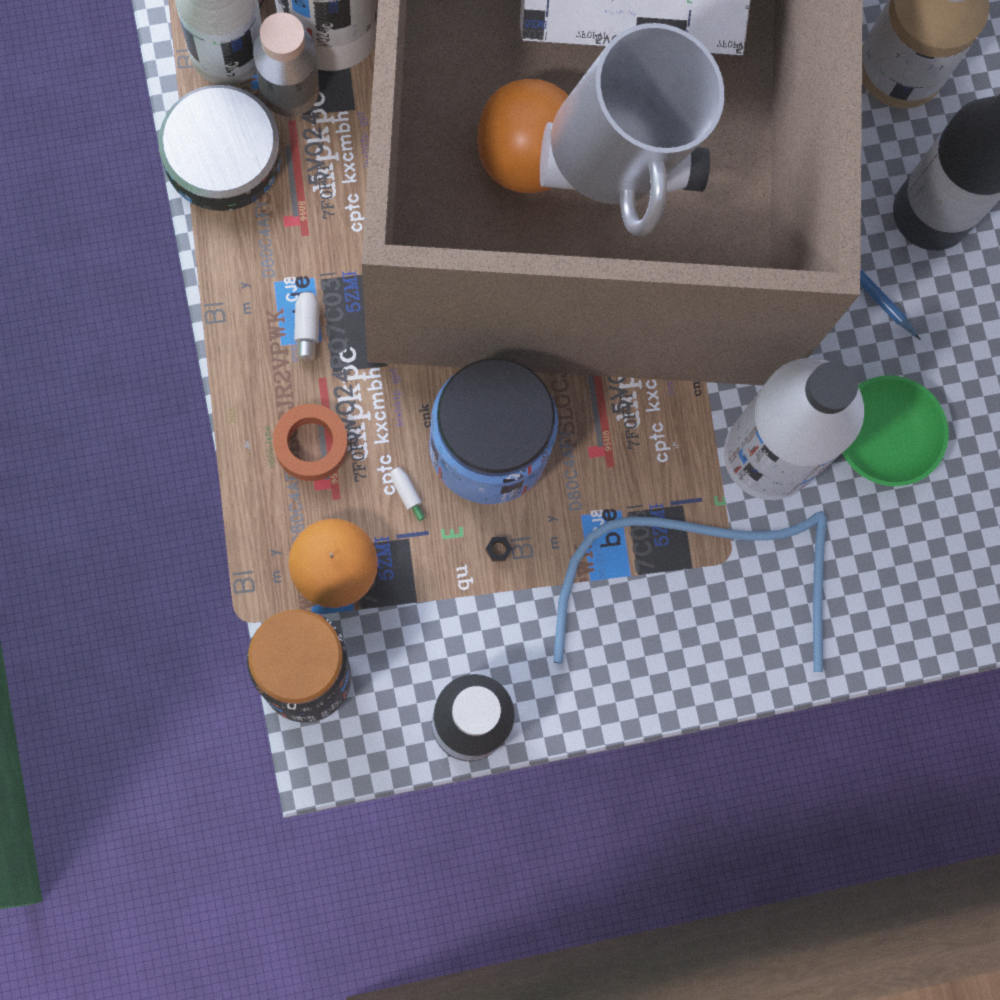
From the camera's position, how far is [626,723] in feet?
4.154

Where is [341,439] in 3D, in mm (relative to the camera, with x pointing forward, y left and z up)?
(1274, 110, 42)

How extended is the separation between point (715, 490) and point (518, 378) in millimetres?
184

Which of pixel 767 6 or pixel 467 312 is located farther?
pixel 767 6

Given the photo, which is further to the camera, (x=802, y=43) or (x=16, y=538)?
(x=16, y=538)

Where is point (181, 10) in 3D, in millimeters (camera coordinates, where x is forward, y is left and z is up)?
(1244, 216, 333)

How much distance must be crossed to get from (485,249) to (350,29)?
181mm

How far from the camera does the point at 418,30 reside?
1.353m

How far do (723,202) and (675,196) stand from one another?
0.035m

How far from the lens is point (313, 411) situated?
1277mm

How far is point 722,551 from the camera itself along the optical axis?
1.293 m

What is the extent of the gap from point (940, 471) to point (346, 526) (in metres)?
0.428

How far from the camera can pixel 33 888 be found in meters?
1.902

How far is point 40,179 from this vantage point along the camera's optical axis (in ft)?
6.853

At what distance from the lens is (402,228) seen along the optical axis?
4.339 feet

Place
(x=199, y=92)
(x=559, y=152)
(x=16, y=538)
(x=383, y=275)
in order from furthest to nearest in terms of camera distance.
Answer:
1. (x=16, y=538)
2. (x=199, y=92)
3. (x=559, y=152)
4. (x=383, y=275)

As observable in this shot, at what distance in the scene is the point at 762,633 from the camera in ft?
4.211

